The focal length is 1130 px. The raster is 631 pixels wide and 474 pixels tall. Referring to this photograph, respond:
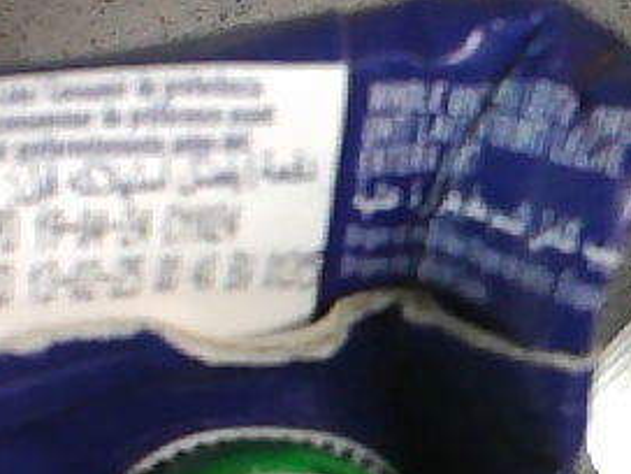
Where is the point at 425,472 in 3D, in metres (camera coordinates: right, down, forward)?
(0.009, 0.020, 0.097)

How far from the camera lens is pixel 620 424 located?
335 mm

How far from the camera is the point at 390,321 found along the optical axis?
9.2 centimetres

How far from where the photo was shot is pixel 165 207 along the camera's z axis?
8.1 centimetres

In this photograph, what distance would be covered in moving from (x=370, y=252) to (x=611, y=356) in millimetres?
284

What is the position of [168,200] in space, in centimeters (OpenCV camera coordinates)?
(-1.0, -0.3, 8.0)

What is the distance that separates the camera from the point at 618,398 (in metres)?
0.336

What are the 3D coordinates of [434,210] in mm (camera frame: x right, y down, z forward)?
(9, -2, 88)

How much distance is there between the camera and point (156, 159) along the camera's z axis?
7.9 cm

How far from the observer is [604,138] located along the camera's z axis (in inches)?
3.04

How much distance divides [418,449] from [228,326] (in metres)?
0.021

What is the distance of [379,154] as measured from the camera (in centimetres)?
8.3

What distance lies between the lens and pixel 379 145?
8.3 centimetres

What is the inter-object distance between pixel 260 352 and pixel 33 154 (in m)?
0.024

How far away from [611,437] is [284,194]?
0.287 meters

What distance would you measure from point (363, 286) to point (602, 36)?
0.086 ft

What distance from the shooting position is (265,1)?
45.1 cm
